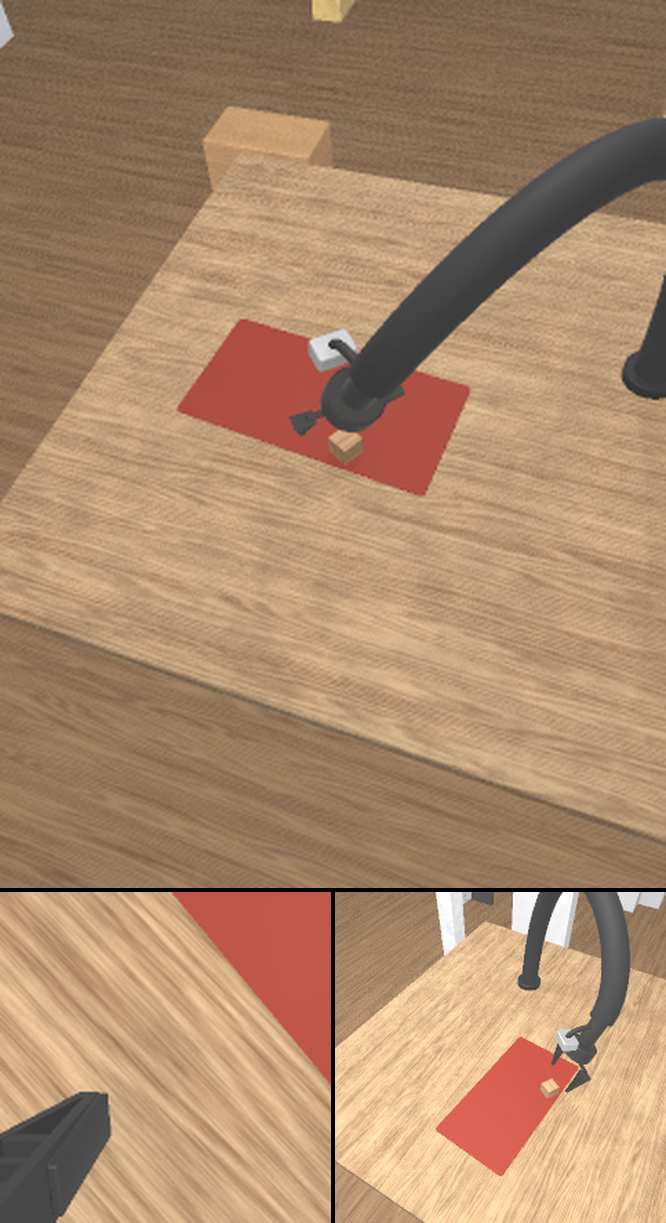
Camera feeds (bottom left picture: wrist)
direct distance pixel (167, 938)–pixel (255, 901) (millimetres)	33
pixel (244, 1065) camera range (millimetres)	237
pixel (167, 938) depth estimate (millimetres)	248
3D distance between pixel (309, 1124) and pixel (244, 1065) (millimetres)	29
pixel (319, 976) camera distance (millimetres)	229
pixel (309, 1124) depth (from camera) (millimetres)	229
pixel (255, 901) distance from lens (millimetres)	237
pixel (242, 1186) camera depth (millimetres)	235
